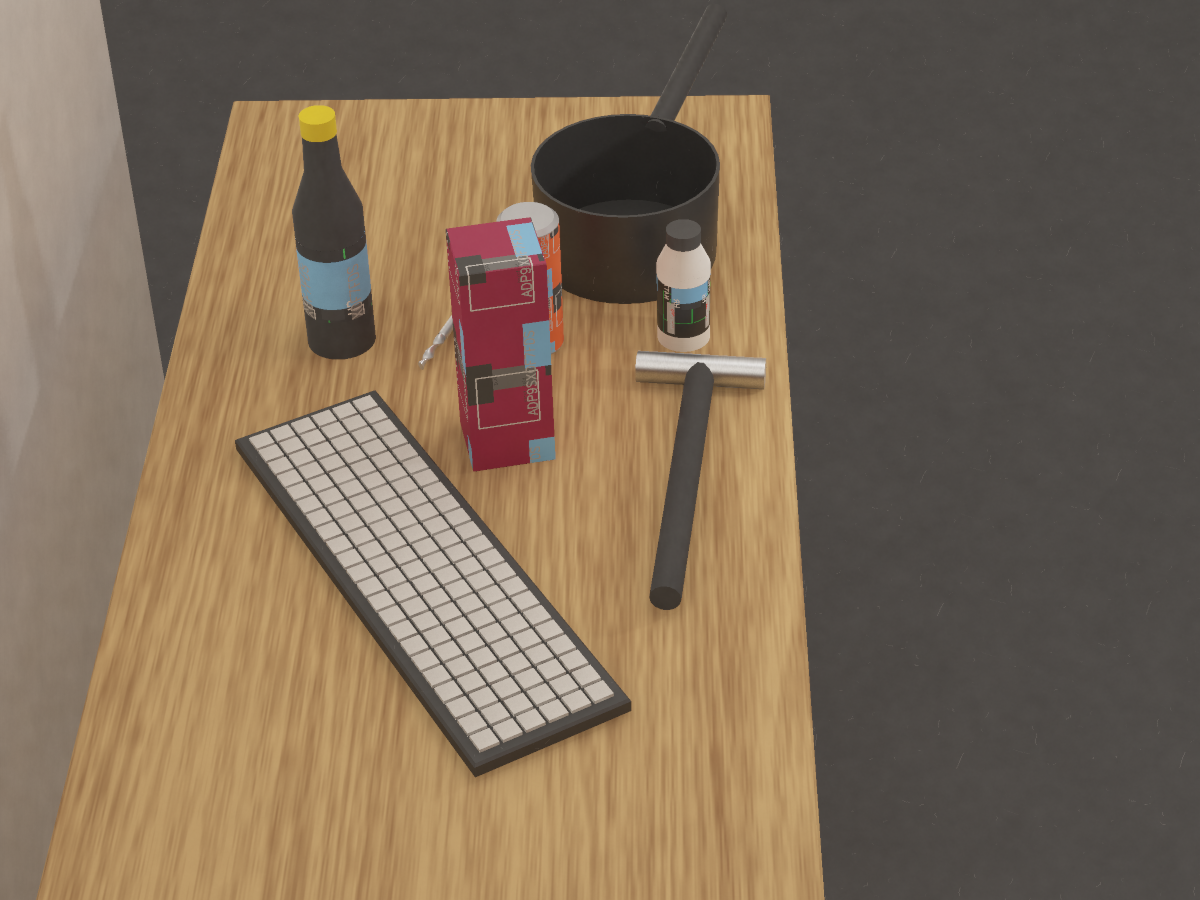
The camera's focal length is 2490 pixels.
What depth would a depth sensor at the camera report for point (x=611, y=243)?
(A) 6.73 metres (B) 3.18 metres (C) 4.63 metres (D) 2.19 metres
(D) 2.19 metres
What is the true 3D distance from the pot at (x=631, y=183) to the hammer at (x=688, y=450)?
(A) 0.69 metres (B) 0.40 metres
(B) 0.40 metres
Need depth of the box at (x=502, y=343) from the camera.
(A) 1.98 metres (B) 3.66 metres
(A) 1.98 metres
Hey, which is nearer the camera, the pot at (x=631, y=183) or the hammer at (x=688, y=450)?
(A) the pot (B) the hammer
(B) the hammer
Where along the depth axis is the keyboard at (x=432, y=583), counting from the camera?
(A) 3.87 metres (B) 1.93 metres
(B) 1.93 metres
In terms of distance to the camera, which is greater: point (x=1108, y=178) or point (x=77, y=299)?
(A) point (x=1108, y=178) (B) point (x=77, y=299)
(A) point (x=1108, y=178)
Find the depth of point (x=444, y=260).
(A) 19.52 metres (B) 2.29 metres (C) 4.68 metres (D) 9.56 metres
(B) 2.29 metres
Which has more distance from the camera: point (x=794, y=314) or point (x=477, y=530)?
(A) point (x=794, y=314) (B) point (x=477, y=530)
(A) point (x=794, y=314)
